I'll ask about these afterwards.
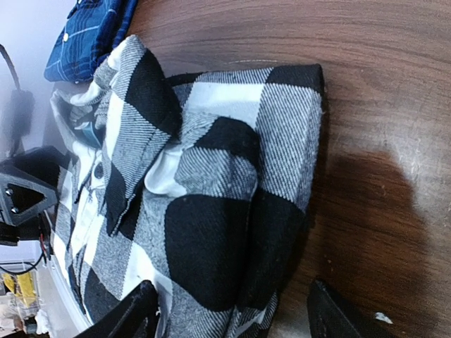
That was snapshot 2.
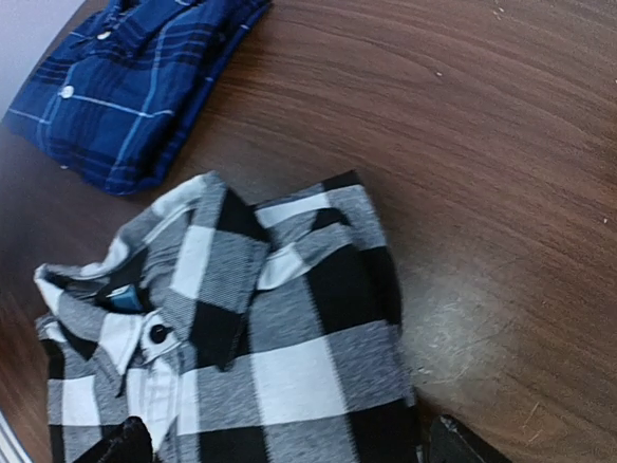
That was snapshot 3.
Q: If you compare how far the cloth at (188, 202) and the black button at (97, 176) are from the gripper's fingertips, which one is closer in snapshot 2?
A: The cloth
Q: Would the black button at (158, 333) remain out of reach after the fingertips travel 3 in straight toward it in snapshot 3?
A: Yes
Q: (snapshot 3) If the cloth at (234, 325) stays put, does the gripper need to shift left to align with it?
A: Yes
